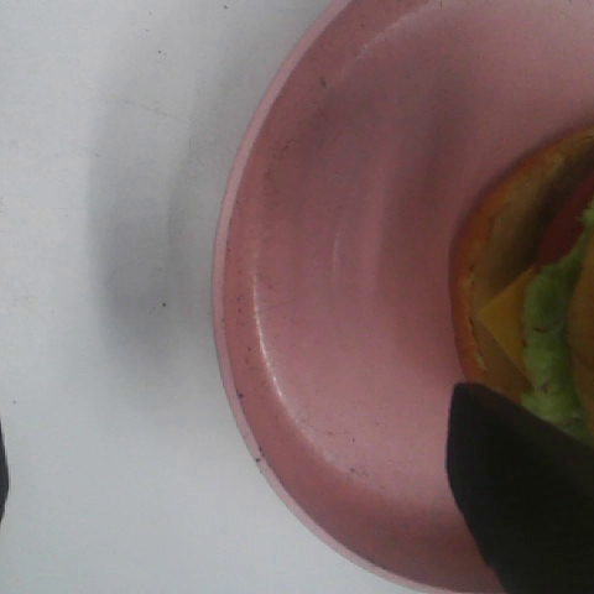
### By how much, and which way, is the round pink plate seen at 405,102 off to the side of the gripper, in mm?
Right: 52 mm

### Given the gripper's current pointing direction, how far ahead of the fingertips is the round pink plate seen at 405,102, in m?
~0.093 m

